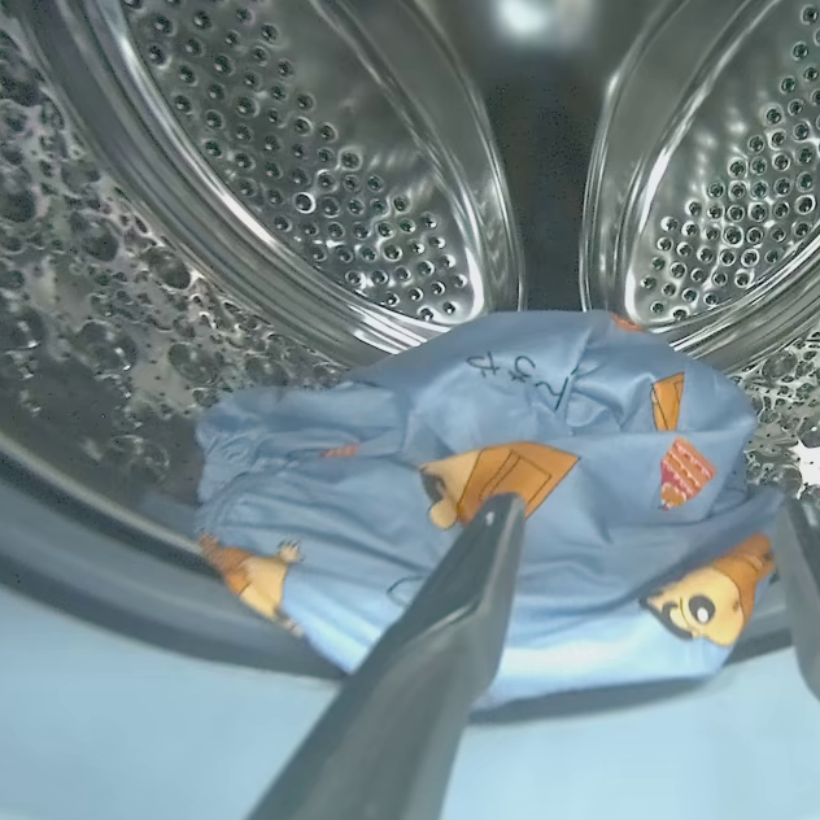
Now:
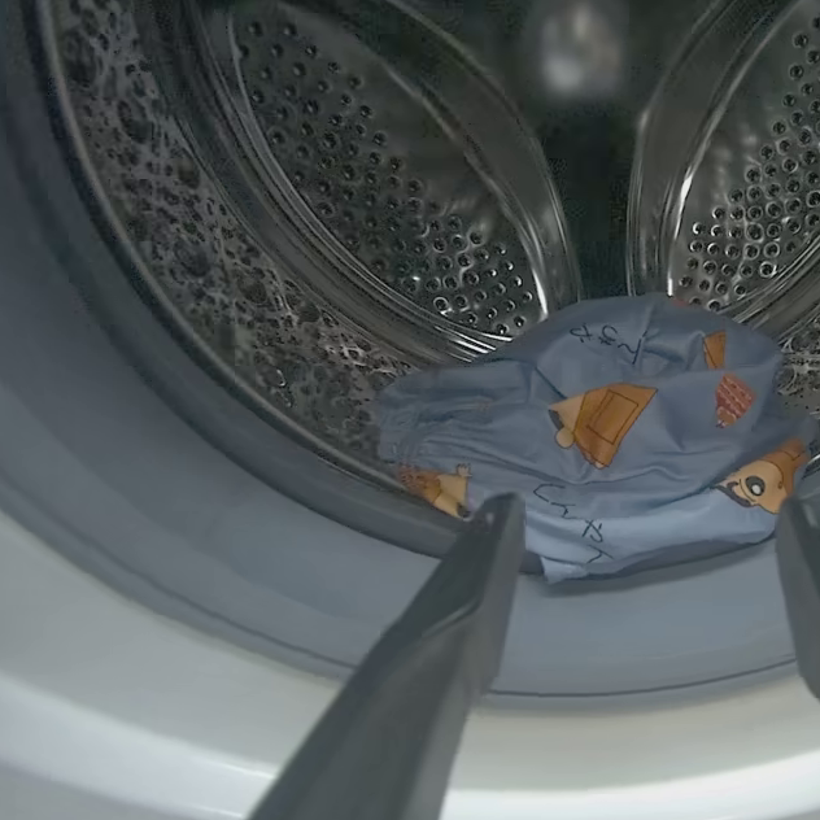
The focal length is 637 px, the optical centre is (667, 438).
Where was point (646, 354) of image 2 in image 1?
[575, 397]
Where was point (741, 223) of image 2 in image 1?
[718, 223]
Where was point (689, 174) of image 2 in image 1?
[663, 158]
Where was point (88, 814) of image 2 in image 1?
out of view
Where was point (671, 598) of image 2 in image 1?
[571, 738]
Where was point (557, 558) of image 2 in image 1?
hidden
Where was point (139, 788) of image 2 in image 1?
out of view
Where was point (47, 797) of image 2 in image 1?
out of view
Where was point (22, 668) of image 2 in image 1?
out of view
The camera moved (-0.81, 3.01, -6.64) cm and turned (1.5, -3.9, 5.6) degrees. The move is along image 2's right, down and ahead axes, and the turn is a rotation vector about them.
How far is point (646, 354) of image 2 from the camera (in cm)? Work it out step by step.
Match in image 1: (575, 397)
Lens distortion: small
Without the rotation = (575, 397) rotated by (-1.5, 3.9, -5.6) degrees = (616, 421)
Parallax in y = 421 − 354 = 67 px
Pixels from centre = 421 − 438 = -17 px
Depth = (focal length × move down − pixels from centre × move ahead) / parallax = (637 × 3.01 − (-17) × (-6.64)) / 67 = (1917.37 − 112.88) / 67 = 1804.49 / 67 = 26.9 cm
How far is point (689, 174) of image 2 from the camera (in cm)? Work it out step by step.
Match in image 1: (663, 158)
Lens distortion: small
Without the rotation = (663, 158) rotated by (-1.5, 3.9, -5.6) degrees = (680, 177)
Parallax in x = 680 − 689 = -9 px, too small to triangulate
Estimated depth ≈ 45.2 cm
